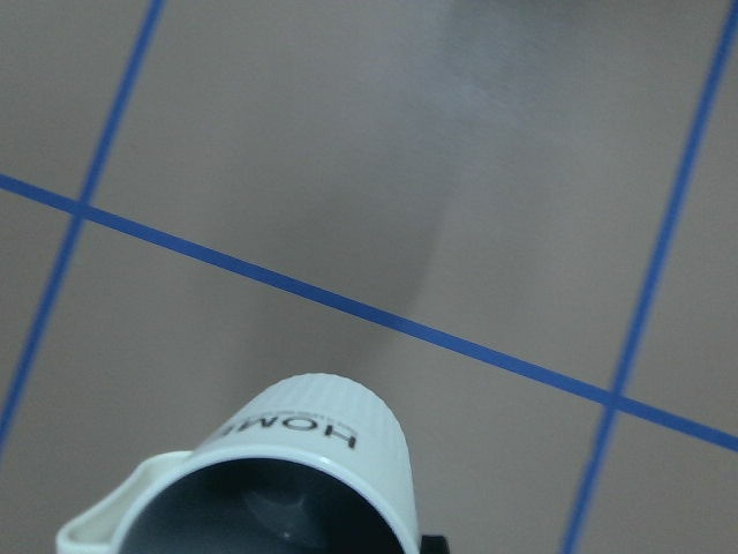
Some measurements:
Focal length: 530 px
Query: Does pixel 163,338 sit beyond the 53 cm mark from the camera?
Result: no
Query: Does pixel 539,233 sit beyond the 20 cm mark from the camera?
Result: yes
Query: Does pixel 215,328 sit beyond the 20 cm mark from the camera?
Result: yes
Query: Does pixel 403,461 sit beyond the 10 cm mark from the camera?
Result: yes
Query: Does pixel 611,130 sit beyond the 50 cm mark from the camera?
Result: no
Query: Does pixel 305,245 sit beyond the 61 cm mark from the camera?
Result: no
